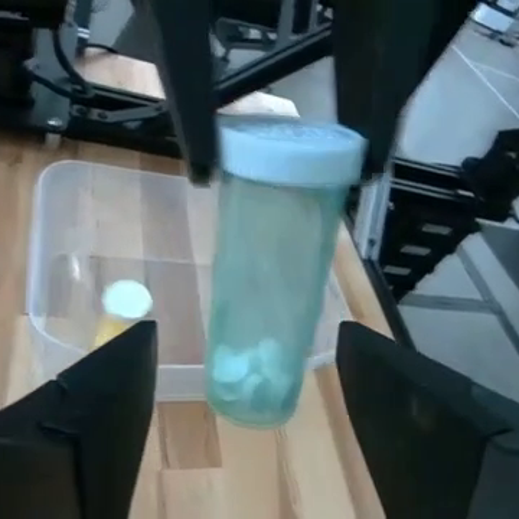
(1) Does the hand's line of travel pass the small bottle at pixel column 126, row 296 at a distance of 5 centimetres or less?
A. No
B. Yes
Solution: A.
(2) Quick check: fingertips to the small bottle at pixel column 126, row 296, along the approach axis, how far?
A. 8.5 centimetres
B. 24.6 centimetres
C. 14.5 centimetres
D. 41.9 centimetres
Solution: C.
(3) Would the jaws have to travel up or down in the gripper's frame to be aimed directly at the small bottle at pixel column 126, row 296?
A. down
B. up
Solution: A.
